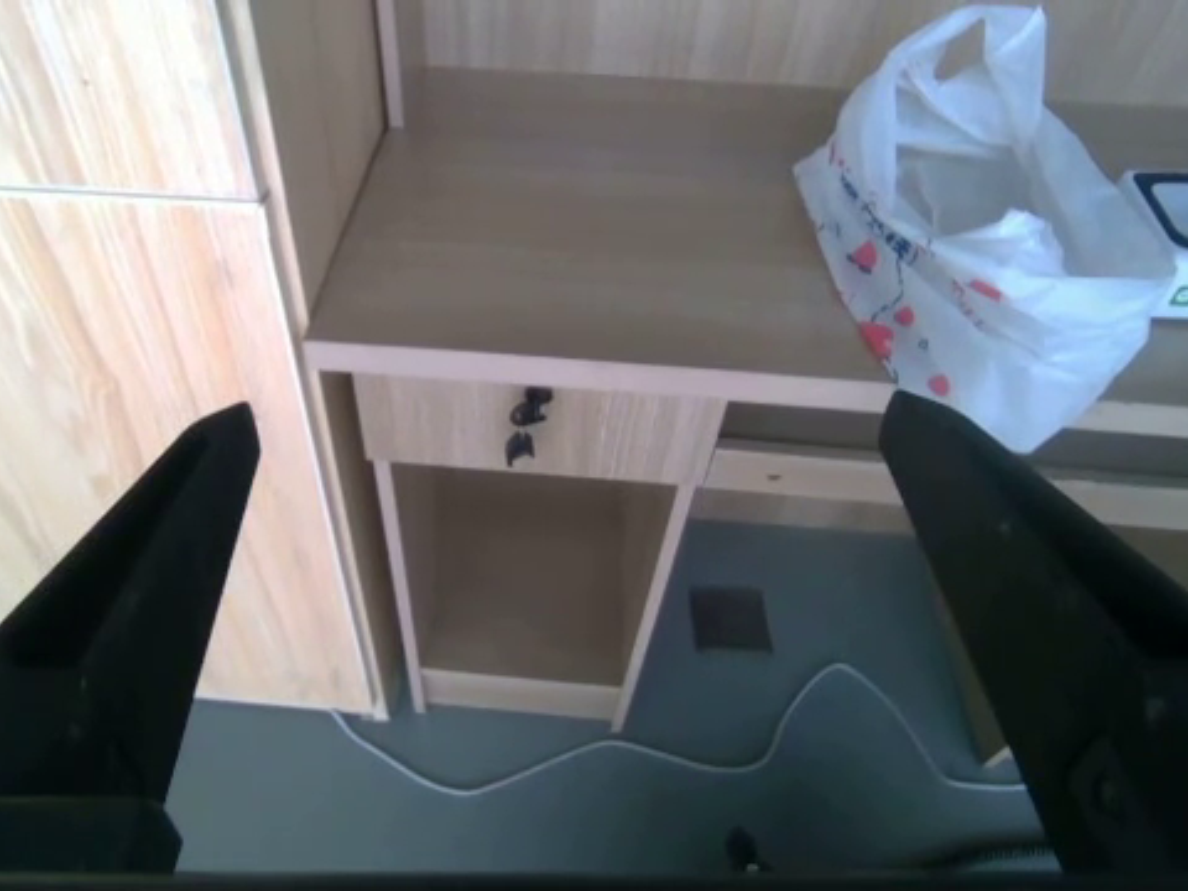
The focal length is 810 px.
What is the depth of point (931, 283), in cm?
51.2
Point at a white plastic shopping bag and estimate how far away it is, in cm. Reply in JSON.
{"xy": [998, 261], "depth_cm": 46.1}
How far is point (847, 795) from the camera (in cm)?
95.9
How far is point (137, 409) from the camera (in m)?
0.60
